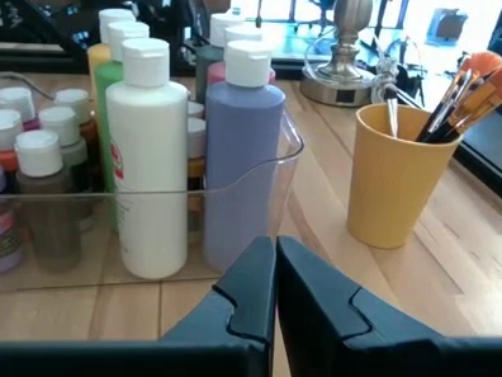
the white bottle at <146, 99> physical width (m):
0.044
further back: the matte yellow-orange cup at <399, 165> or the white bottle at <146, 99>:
matte yellow-orange cup
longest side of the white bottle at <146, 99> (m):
0.162
